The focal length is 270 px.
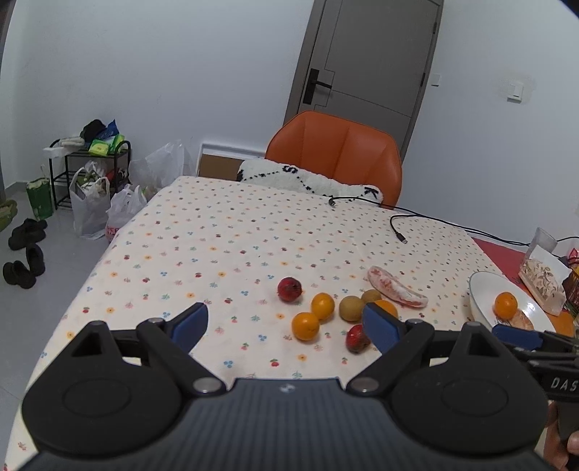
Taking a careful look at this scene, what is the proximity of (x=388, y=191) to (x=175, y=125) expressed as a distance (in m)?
1.381

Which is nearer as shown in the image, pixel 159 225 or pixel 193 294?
pixel 193 294

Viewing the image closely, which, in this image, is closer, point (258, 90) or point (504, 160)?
point (504, 160)

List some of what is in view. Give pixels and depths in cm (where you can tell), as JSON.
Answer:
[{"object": "snack bag", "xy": [541, 281]}, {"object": "flowered tablecloth", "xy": [217, 236], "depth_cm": 34.6}, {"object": "orange chair", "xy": [337, 156], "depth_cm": 92.1}, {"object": "peeled pomelo segment", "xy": [396, 292], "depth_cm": 29.8}]

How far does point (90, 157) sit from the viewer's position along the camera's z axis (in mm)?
1356

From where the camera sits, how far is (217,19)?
1169mm

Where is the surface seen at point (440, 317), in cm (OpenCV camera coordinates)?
(19.8, 9.7, 29.5)

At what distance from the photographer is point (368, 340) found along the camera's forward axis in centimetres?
22.6

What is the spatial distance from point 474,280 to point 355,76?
157.2cm

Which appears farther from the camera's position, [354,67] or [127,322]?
[354,67]

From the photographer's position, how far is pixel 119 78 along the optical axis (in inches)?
49.69

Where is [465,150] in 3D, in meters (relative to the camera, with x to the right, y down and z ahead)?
(0.945, -0.485, 1.139)

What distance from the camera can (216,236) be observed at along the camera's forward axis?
0.345 m

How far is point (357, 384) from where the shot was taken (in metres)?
0.060

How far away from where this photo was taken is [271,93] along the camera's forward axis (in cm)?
147.7

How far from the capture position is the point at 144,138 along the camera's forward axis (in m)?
1.519

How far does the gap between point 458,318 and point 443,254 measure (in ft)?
0.622

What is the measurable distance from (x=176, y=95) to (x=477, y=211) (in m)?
1.819
